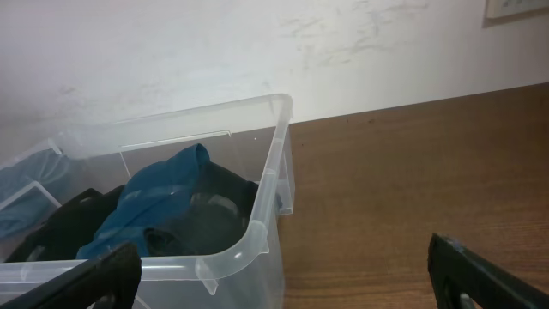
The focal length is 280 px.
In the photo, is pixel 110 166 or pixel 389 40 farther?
pixel 389 40

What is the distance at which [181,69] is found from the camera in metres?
0.60

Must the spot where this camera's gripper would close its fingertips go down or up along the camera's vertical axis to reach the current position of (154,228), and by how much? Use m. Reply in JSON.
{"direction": "down", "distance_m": 0.037}

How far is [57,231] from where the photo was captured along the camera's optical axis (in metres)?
0.34

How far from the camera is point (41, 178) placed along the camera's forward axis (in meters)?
0.41

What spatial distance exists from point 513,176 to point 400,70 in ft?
0.97

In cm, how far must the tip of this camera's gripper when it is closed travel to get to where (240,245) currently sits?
6.6

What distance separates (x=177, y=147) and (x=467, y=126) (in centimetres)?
48.6

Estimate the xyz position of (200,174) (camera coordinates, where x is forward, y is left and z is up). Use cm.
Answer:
(35.4, 9.1, -2.7)

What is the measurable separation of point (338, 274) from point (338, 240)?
1.76 inches

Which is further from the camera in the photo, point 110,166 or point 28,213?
point 110,166

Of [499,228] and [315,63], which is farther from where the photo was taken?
[315,63]

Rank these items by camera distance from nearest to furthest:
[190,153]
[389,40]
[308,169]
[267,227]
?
[267,227] → [190,153] → [308,169] → [389,40]

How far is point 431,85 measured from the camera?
57.3 cm

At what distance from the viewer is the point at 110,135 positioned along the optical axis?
1.433ft

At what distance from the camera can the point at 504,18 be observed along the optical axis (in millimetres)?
500

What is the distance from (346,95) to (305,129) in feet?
0.37

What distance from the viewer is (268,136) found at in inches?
15.83

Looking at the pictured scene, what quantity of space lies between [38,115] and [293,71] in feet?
2.06

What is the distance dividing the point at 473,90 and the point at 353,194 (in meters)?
0.41

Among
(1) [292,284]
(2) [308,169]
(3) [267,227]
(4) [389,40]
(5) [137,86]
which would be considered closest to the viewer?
(3) [267,227]

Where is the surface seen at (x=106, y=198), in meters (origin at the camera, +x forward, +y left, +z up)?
(0.388, 0.232, -0.064)

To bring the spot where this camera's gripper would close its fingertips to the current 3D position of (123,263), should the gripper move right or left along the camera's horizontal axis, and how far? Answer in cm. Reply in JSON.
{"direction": "left", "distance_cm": 4.4}

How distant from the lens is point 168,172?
0.37 meters

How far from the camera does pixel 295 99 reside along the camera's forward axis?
615 millimetres

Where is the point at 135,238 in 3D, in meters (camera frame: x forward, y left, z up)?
(0.281, 0.138, -0.086)

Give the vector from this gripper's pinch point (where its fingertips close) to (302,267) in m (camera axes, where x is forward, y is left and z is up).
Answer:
(0.204, -0.033, -0.088)
